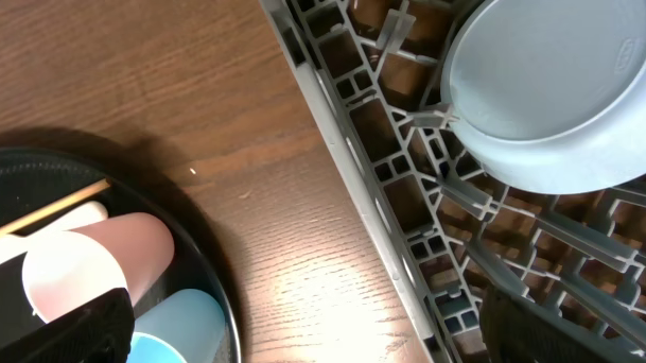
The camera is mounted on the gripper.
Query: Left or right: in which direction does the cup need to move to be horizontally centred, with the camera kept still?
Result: right
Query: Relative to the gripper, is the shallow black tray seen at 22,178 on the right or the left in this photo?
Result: left
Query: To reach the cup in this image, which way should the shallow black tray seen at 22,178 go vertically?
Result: down
